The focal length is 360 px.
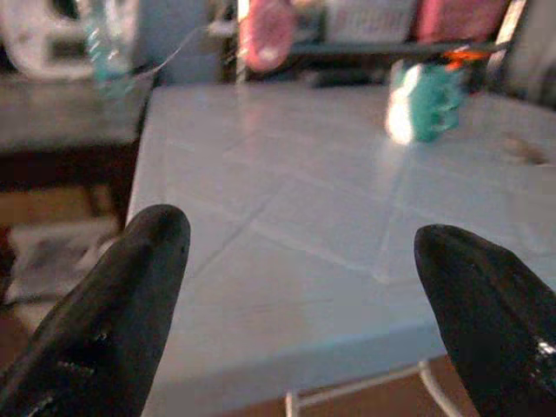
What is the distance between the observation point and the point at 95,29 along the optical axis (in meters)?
0.634

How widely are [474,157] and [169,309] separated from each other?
1.448 feet

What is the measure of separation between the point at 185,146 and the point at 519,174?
39.2 cm

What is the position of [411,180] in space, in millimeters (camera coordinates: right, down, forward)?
(136, -29, 369)

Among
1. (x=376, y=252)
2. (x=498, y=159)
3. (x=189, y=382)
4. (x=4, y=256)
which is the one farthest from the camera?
(x=4, y=256)

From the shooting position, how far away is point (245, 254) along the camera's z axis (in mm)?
254

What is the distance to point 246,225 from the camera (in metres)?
0.287

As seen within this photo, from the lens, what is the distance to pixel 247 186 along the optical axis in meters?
0.349

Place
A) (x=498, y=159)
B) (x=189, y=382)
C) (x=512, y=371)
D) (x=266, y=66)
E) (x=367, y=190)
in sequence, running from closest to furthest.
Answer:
(x=512, y=371), (x=189, y=382), (x=367, y=190), (x=498, y=159), (x=266, y=66)

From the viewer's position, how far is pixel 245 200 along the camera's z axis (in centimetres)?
32.4

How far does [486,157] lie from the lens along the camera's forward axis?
1.411 ft

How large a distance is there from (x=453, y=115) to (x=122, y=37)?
73.9cm

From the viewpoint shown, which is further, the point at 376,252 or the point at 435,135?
the point at 435,135

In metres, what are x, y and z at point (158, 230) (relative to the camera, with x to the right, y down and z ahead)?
(-0.029, 0.005, 0.084)

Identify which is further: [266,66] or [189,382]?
[266,66]

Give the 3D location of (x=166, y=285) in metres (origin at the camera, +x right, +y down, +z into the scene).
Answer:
(-0.027, 0.018, 0.082)

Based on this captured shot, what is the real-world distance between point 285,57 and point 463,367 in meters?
0.786

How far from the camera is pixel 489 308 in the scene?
0.230ft

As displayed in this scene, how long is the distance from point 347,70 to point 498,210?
0.557 meters

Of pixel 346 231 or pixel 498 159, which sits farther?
pixel 498 159

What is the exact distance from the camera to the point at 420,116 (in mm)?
438

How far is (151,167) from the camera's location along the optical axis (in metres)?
0.388

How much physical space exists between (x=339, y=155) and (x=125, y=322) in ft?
1.268
